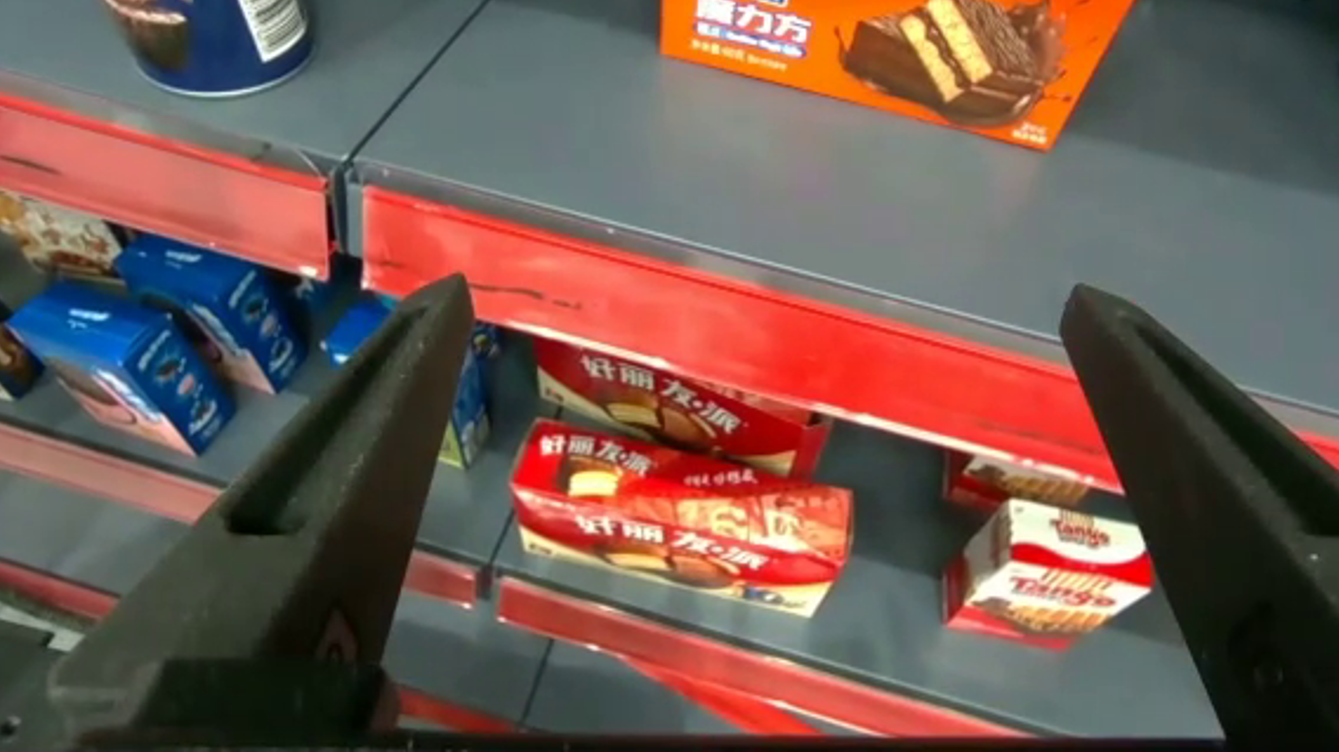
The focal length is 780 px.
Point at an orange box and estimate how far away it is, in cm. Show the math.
Position in the image: (934, 10)
Edges: (663, 25), (1118, 25)
Size in the image = 1118 − 663 = 455 px
Real size ≈ 17.5 cm
Depth = focal length × real size ÷ size in the image = 780 × 17.5 ÷ 455 = 30.0 cm
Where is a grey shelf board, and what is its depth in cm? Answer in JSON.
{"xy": [1248, 199], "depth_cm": 33.6}
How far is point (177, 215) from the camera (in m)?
0.307
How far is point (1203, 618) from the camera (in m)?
0.090
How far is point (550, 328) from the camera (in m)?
0.298
